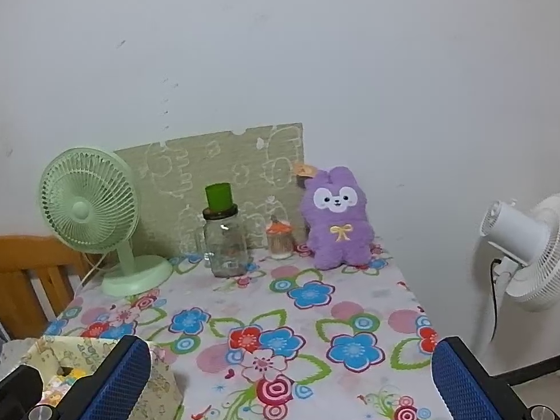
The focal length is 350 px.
Q1. A person facing toward the camera: which side of the purple plush rabbit is the white floor fan at pixel (539, 249) on for them, right or left?
1) right
2) left
A1. 2

Q2. In a vertically flipped version of this photo, is the white floor fan at pixel (539, 249) on the left or right?
1) right
2) left
A2. 1

Q3. If sunlight bounced off a mirror at the purple plush rabbit and landed on the green desk fan at pixel (93, 215), which way in the frame would the reflected light travel, left or right?
1) left
2) right
A3. 1

Q4. With the camera looking straight north, which compass direction, east or west, leads from the green lid toward the green desk fan at pixel (93, 215)?
1) east
2) west
A4. 2

